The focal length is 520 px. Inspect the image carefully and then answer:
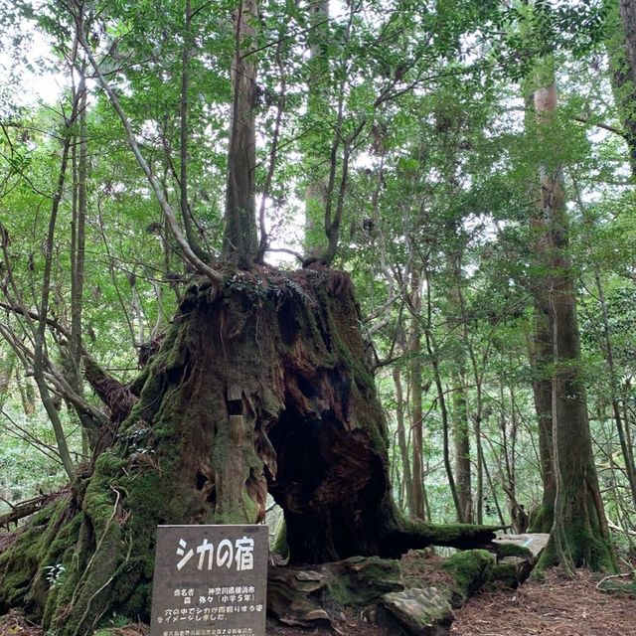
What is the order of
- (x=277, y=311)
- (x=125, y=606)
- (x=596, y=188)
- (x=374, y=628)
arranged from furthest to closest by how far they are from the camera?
(x=596, y=188)
(x=277, y=311)
(x=374, y=628)
(x=125, y=606)

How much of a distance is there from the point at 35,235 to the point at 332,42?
5.66m

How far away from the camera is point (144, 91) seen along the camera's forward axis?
6793 mm

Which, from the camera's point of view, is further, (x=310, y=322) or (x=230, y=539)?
(x=310, y=322)

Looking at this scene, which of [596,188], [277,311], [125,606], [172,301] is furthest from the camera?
[596,188]

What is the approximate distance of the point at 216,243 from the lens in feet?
28.0

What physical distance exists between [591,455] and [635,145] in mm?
5649

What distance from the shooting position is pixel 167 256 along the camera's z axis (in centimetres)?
872

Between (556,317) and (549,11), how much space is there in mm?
5459

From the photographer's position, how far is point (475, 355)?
12.5m

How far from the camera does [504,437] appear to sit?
1329 cm

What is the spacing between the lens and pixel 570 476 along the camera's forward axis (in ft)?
31.8

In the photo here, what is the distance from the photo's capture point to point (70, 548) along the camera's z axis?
482cm

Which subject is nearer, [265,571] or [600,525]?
[265,571]

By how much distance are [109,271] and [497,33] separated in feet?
25.1

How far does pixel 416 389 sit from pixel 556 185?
18.5ft

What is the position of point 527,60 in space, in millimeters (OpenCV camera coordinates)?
(2770, -3415, 6898)

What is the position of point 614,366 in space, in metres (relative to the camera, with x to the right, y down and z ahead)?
(5.28, 0.86, 9.27)

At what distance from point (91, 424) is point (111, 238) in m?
4.85

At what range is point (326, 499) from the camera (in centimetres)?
653

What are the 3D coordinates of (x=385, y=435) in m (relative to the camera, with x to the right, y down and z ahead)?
(0.86, 1.50, 6.64)

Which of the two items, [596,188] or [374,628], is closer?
[374,628]

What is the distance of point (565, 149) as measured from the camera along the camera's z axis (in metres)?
8.98
